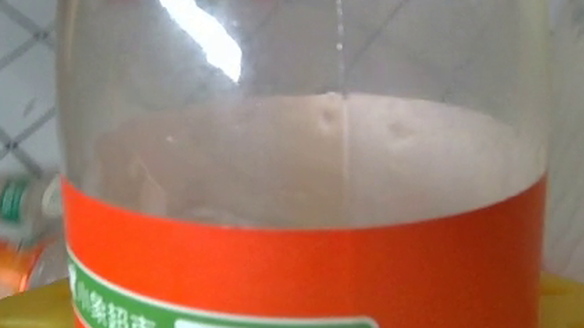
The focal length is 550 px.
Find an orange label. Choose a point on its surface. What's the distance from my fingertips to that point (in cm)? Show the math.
Where the fingertips would meet: at (308, 293), depth ≈ 9.3 cm
Orange label: at (409, 320), depth ≈ 4.7 cm
Forward = object depth - fingertip depth = 4.7 - 9.3 = -4.6 cm
Right of the fingertips ≈ 0.8 cm
Down from the fingertips ≈ -1.5 cm
Distance = √(forward² + right² + down²) = √((-4.6)² + 0.8² + (-1.5)²) = 4.9 cm
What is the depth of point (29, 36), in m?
0.593
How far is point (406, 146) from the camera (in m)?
0.051
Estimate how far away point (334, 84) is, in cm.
5.2
